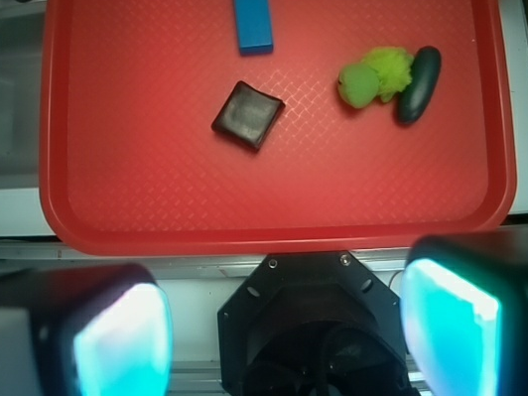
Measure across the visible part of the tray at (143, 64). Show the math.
Real span ≈ 40.9 cm
Edge pixels: (42, 90), (507, 90)
Span in the image = 507 - 42 = 465 px
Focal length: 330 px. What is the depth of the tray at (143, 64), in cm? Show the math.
Depth = focal length × real span / span in the image = 330 × 40.9 / 465 = 29.0 cm
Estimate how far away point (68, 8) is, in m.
0.284
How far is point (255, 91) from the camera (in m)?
0.274
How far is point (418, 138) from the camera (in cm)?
28.9
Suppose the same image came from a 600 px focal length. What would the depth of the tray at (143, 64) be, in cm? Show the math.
Depth = focal length × real span / span in the image = 600 × 40.9 / 465 = 52.8 cm
